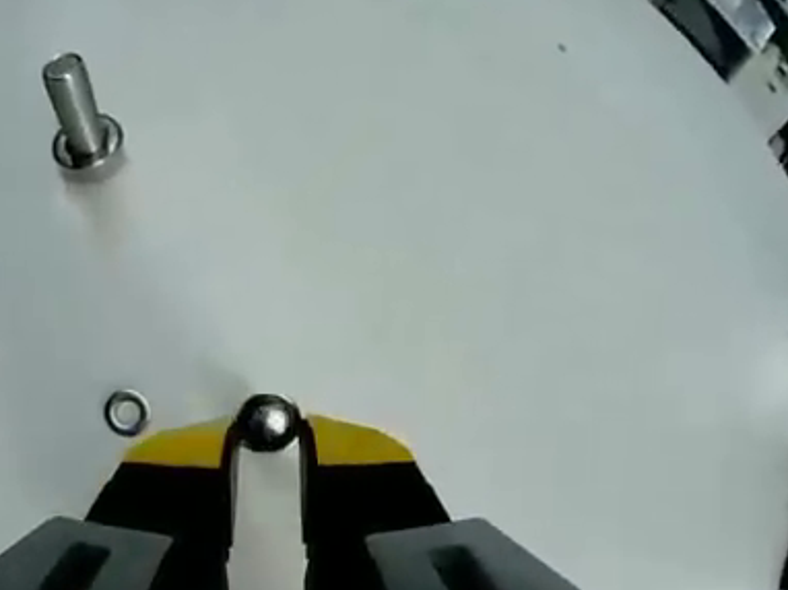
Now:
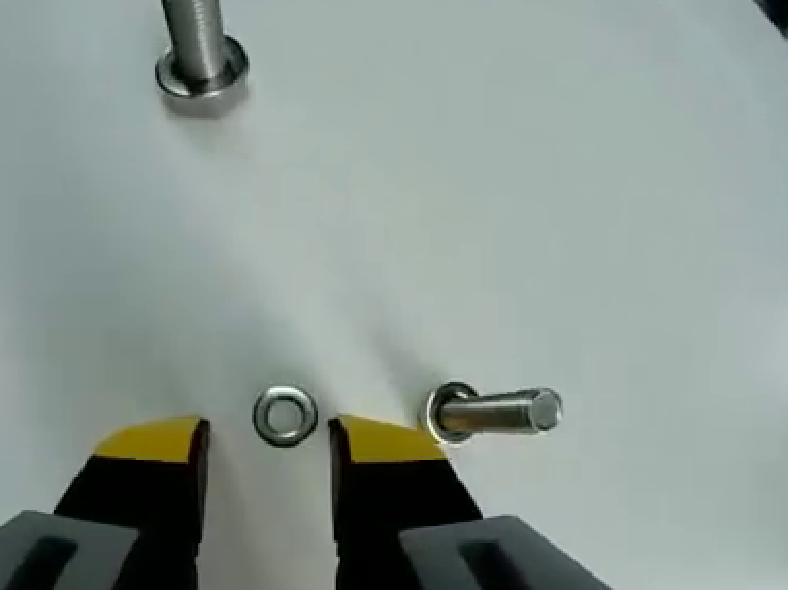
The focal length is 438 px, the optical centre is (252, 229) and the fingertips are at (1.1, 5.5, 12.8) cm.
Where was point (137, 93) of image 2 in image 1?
[43, 160]
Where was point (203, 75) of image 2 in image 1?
[87, 150]
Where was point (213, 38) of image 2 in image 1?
[92, 123]
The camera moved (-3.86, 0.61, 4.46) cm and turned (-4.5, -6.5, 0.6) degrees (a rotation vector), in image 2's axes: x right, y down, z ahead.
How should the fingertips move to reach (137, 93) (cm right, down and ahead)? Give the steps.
Same point in image 1: (43, 160)
Lens distortion: too large to triangulate
Depth: about 18.4 cm
Right of the camera: about -5.2 cm
Down from the camera: about -6.0 cm
Offset = (right, down, depth) - fingertips = (-5.2, -6.0, 18.4) - (1.1, 5.5, 12.8) = (-6.3, -11.5, 5.6) cm
Between the fingers? no
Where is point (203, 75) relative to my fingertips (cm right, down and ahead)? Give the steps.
Same point in image 1: (87, 150)
Lens distortion: too large to triangulate
Depth: about 15.9 cm
Right of the camera: about -1.9 cm
Down from the camera: about -5.9 cm
Offset = (right, down, depth) - fingertips = (-1.9, -5.9, 15.9) - (1.1, 5.5, 12.8) = (-3.0, -11.4, 3.1) cm
Between the fingers? no
